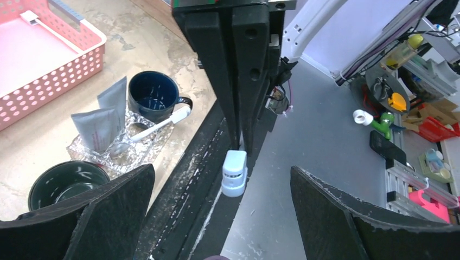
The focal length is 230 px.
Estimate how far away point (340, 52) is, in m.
0.789
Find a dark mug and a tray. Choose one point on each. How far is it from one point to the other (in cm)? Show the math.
Dark mug: pixel (154, 97), depth ~ 49.7 cm
Tray: pixel (51, 48), depth ~ 47.6 cm
Gap in the image plane ~ 22.8 cm
Depth gap = 49.7 - 47.6 = 2.1 cm
Straight-line distance = sqrt(gap in the image plane**2 + depth gap**2) = sqrt(22.8**2 + 2.1**2) = 22.9 cm
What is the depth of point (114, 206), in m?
0.096
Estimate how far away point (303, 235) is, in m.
0.119
